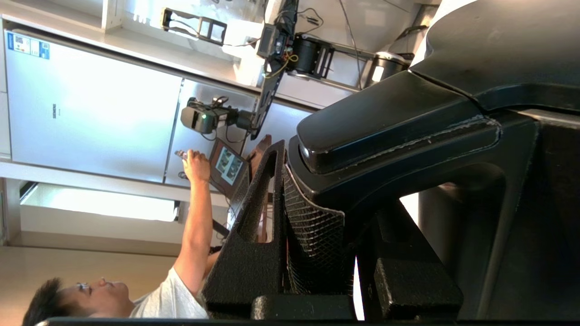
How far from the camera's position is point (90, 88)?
132.9 centimetres

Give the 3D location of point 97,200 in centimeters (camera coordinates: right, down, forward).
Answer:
(-213.5, 38.2, 324.7)

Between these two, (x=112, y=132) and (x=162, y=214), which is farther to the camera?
(x=162, y=214)

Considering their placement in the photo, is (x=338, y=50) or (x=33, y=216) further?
(x=33, y=216)

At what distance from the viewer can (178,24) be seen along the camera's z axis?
1.209 meters

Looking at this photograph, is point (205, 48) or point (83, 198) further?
point (83, 198)

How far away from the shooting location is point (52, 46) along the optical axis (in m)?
1.212

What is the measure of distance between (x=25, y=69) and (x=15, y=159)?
1.552 feet

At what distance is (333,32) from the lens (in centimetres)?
129.5

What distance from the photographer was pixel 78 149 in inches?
57.51

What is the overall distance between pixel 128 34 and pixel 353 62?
1.143 m

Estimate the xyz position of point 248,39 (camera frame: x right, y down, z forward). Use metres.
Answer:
(-0.176, -0.530, 1.234)

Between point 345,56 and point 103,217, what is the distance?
294.1 cm

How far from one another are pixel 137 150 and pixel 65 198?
223.6 cm

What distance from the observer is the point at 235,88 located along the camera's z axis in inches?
59.18

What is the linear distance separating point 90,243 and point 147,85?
199.8 cm

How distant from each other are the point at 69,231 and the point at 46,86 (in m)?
1.931

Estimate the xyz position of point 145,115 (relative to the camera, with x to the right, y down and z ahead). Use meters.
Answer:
(-0.712, -0.249, 1.448)

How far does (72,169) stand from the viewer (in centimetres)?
151.0

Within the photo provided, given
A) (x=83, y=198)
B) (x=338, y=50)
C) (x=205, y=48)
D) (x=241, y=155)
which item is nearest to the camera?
(x=338, y=50)

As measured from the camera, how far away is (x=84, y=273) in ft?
7.686

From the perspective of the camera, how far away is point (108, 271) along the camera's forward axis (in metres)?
2.443

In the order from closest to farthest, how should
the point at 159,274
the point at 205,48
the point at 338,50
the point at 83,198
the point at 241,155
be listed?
1. the point at 338,50
2. the point at 241,155
3. the point at 205,48
4. the point at 159,274
5. the point at 83,198
